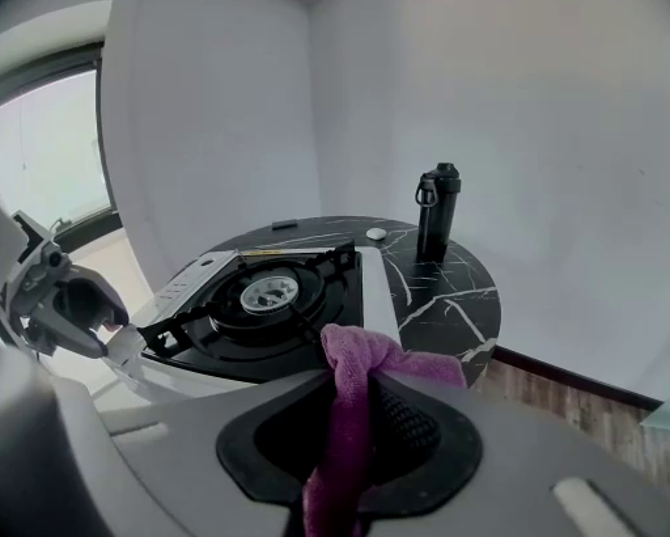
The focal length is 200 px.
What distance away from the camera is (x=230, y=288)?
0.234 metres

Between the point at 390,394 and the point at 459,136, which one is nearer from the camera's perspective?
the point at 390,394

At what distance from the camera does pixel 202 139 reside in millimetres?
669

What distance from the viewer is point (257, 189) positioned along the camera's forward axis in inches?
36.66

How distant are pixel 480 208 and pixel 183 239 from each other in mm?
1233

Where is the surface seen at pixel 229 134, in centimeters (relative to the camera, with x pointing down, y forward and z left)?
(-60.1, 74.6, 48.2)

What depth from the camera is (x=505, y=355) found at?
0.766 metres

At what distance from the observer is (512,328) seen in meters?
0.706

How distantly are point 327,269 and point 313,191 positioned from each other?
1.066 meters

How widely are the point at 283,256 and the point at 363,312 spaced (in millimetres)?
178

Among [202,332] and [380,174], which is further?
[380,174]

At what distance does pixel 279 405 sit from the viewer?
62 mm

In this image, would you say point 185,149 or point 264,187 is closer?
point 185,149

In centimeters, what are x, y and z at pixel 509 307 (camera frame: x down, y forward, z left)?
(17.3, 69.3, -78.9)

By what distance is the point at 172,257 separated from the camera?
0.712m

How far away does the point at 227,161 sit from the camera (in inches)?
30.76

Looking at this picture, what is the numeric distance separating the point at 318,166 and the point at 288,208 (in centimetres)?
33.5
